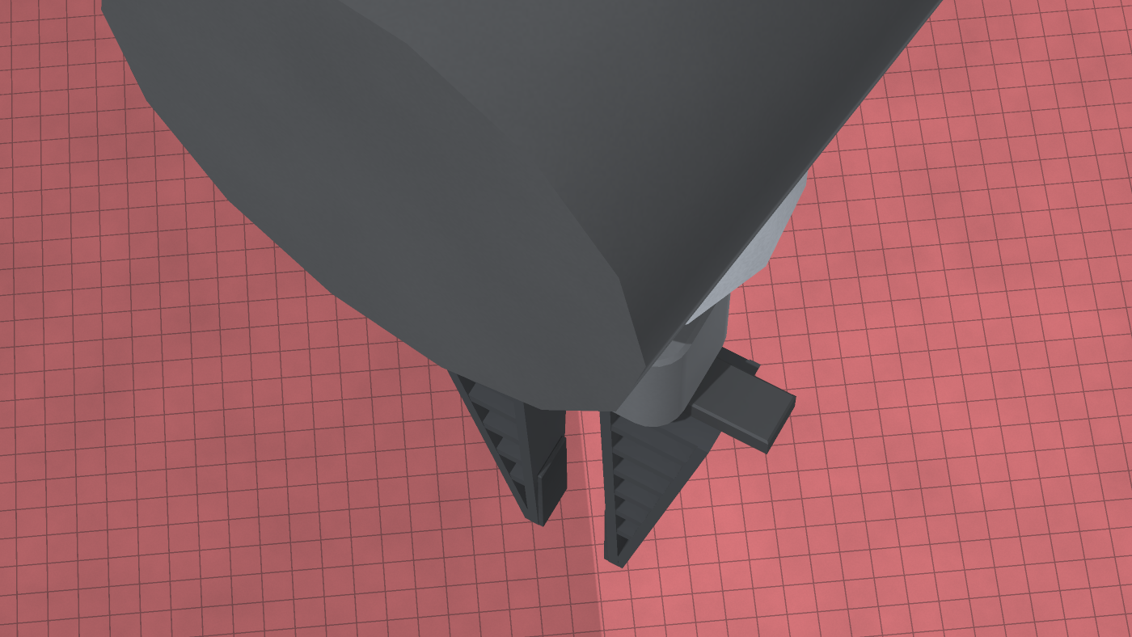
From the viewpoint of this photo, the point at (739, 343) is 6.1 ft away.
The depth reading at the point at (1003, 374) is 6.1 ft.
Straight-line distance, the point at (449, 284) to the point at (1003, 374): 4.7 ft.
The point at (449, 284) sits 1.5 ft from the camera.
